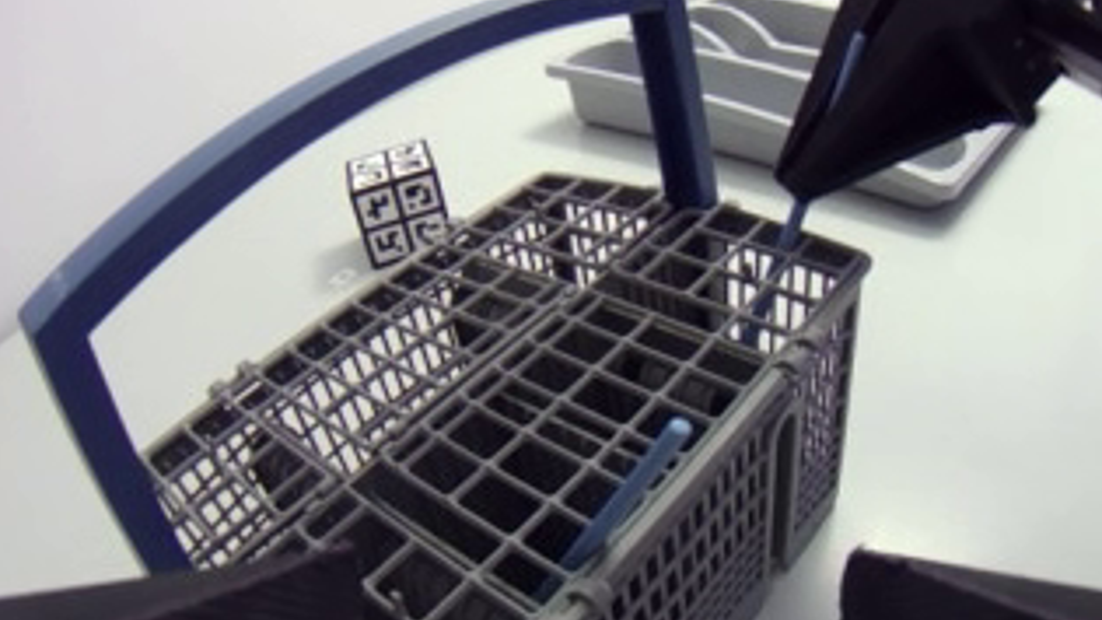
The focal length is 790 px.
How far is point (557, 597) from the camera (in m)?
0.169
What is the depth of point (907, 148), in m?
0.228
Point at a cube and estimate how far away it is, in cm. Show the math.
Location: (397, 194)
Opposite edges: (358, 217), (441, 189)
Span in pixels = √((441 − 358)² + (217 − 189)²) = 88 px
Real span ≈ 5.8 cm
Depth = focal length × real span / span in pixels = 790 × 5.8 / 88 = 52.1 cm
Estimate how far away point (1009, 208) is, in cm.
48.4
